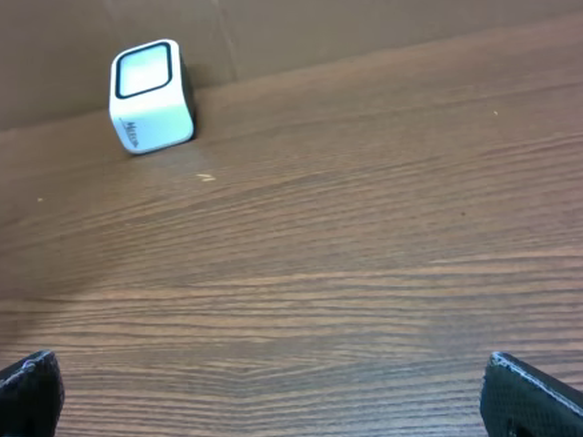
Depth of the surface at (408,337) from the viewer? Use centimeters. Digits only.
26.1
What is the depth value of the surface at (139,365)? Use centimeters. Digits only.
28.9
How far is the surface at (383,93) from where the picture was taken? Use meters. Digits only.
0.482
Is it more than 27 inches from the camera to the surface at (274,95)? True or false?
False.
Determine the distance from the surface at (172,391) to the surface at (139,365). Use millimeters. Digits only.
36
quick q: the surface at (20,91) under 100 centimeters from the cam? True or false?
True.
